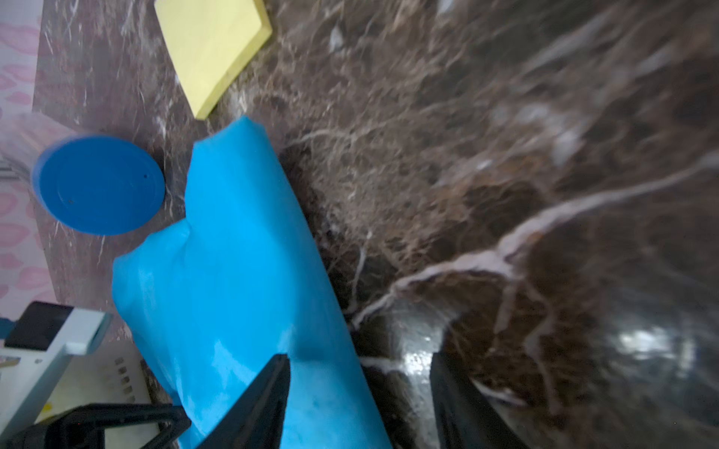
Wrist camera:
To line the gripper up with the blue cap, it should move 18.1 cm left and 3.5 cm up.
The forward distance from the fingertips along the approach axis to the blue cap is 10.5 cm.
